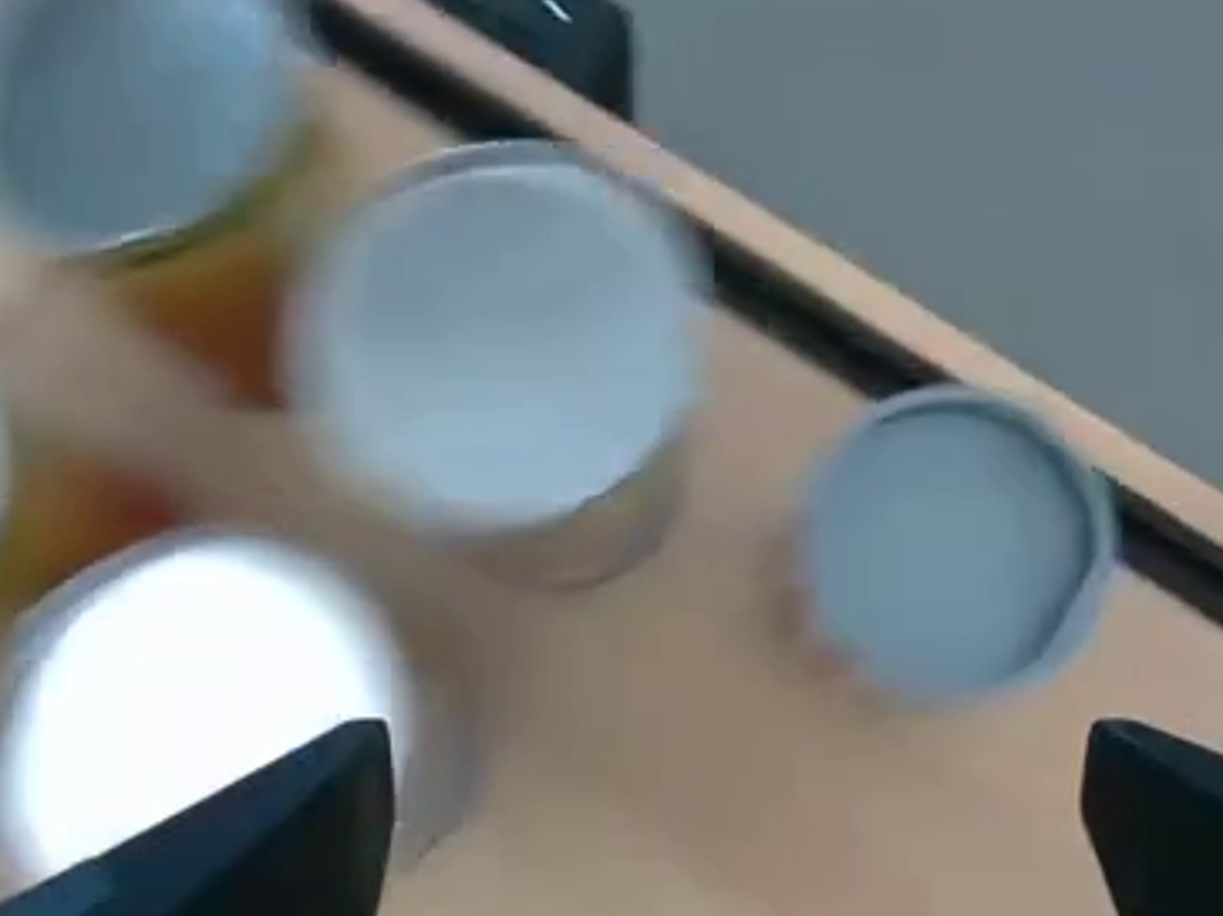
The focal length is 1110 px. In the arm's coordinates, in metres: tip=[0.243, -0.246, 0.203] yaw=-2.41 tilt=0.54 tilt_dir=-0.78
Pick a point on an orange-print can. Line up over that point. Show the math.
Orange-print can: pixel (109, 99)
Spot straight below the gripper: (719, 768)
Gap right in the image ≈ -0.110 m
Gap up in the image ≈ 0.117 m
Image right, in the arm's axes = (cos(yaw), sin(yaw)) = (cos(-2.41), sin(-2.41)) = (-0.744, -0.668)
Image up, in the arm's axes = (-sin(yaw), cos(yaw)) = (0.668, -0.744)
Move = gap right × image right + gap up × image up = -0.110 × (-0.744, -0.668) + 0.117 × (0.668, -0.744) = (0.160, -0.014) m
New position = tip + move = (0.243, -0.246) + (0.160, -0.014) = (0.403, -0.260) m
Length of the move = √(0.160² + (-0.014)²) = 0.161 m
Lined up before the move (within 0.02 m)? 0.161 ≥ 0.02, so no
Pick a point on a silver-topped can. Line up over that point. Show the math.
Silver-topped can: pixel (213, 648)
Spot straight below the gripper: (719, 768)
Gap right in the image ≈ -0.085 m
Gap up in the image ≈ 0.018 m
Image right, in the arm's axes = (cos(yaw), sin(yaw)) = (cos(-2.41), sin(-2.41)) = (-0.744, -0.668)
Image up, in the arm's axes = (-sin(yaw), cos(yaw)) = (0.668, -0.744)
Move = gap right × image right + gap up × image up = -0.085 × (-0.744, -0.668) + 0.018 × (0.668, -0.744) = (0.075, 0.043) m
New position = tip + move = (0.243, -0.246) + (0.075, 0.043) = (0.318, -0.203) m
Length of the move = √(0.075² + 0.043²) = 0.086 m
Lined up before the move (within 0.02 m)? 0.086 ≥ 0.02, so no
